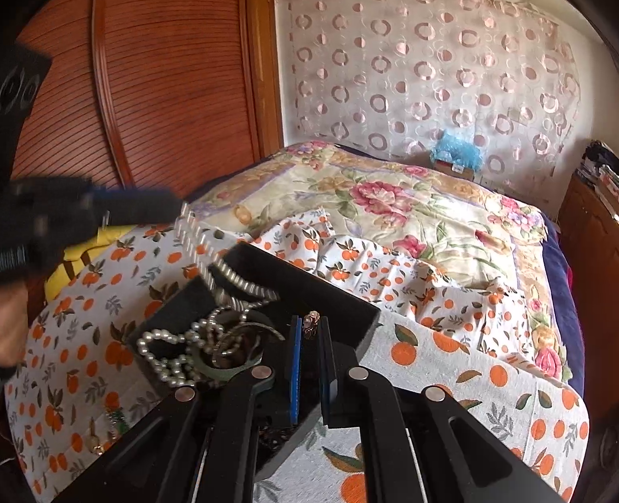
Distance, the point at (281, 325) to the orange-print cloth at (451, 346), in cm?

14.5

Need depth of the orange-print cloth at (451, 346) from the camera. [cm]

17.2

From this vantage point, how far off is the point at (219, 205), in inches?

31.7

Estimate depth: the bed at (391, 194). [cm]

94.8

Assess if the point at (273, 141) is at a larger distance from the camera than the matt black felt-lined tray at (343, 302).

Yes

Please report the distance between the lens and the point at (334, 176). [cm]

109.7

